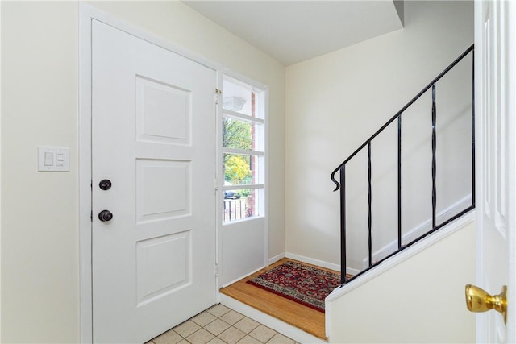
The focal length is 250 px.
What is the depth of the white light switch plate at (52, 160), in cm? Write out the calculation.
Edge pixels: (37, 159), (69, 159)
Physical span ≈ 16.2 cm
Span in pixels = 69 - 37 = 32 px
Distance = focal length · physical span / span in pixels = 250 · 16.2 / 32 = 126.6 cm
